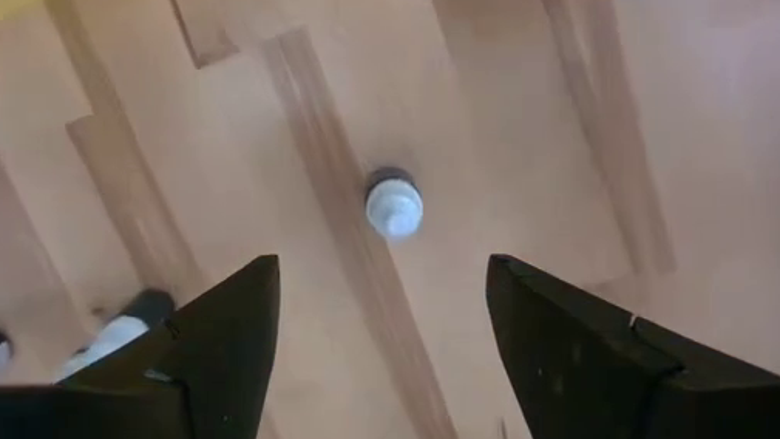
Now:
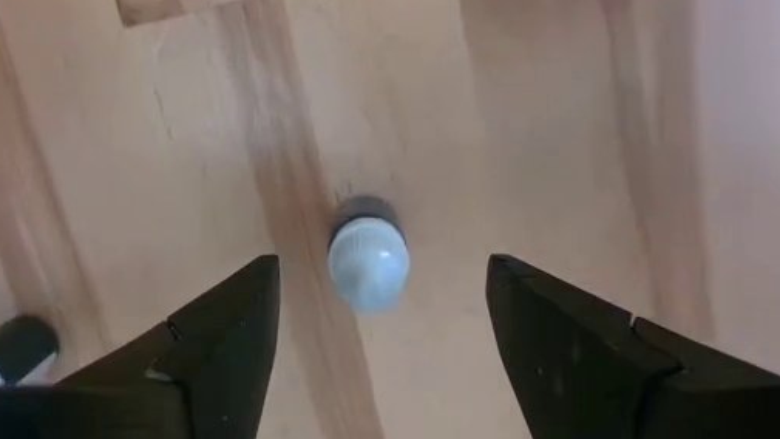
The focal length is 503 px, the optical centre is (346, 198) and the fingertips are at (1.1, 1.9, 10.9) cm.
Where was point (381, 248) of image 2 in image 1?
[402, 199]
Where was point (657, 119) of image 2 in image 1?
[598, 83]
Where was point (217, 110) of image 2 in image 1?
[271, 120]
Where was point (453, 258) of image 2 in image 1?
[458, 202]
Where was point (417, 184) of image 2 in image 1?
[424, 153]
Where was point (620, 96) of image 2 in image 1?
[566, 67]
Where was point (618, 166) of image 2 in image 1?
[573, 120]
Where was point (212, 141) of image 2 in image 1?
[270, 142]
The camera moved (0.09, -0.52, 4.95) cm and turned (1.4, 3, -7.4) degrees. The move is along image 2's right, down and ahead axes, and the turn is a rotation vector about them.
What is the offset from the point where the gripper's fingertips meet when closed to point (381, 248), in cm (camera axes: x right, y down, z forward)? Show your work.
Match in image 1: (402, 199)
Lens distortion: small
Corrected for the turn = (402, 199) rotated by (-1.4, -3, 7.4) degrees = (374, 217)
Parallax in y = 217 - 248 = -31 px
Pixels from centre = 217 - 198 = 19 px
Depth = (focal length * move down - pixels from centre * move ahead) / parallax = (503 * (-0.52) - 19 * 4.95) / (-31) = (-261.56 - 94.05) / (-31) = -355.61 / (-31) = 11.5 cm
Right of the camera = (x - centre x) * depth / focal length = (381 - 346) * 11.5 / 503 = 0.8 cm
Down from the camera = (y - centre y) * depth / focal length = (248 - 198) * 11.5 / 503 = 1.1 cm
Offset = (right, down, depth) - fingertips = (0.8, 1.1, 11.5) - (1.1, 1.9, 10.9) = (-0.3, -0.8, 0.6) cm
If I closed now, would that point be between the fingertips? maybe
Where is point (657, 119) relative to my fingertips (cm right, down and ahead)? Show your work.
Match in image 1: (598, 83)
Lens distortion: small
Corrected for the turn = (598, 83) rotated by (-1.4, -3, 7.4) degrees = (576, 129)
Parallax in x = 576 - 657 = -81 px
Pixels from centre = 576 - 346 = 230 px
Depth = (focal length * move right - pixels from centre * move ahead) / parallax = (503 * 0.09 - 230 * 4.95) / (-81) = (45.27 - 1138.5) / (-81) = -1093.23 / (-81) = 13.5 cm
Right of the camera = (x - centre x) * depth / focal length = (657 - 346) * 13.5 / 503 = 8.3 cm
Down from the camera = (y - centre y) * depth / focal length = (119 - 198) * 13.5 / 503 = -2.1 cm
Offset = (right, down, depth) - fingertips = (8.3, -2.1, 13.5) - (1.1, 1.9, 10.9) = (7.2, -4.0, 2.6) cm
If I closed now, would that point be between the fingertips? no
